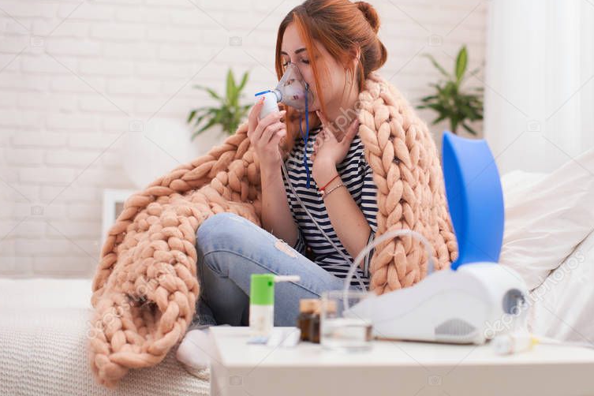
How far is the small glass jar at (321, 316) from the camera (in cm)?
102.9
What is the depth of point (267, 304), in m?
1.120
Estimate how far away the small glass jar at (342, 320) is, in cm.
97.5
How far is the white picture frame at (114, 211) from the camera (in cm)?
322.5
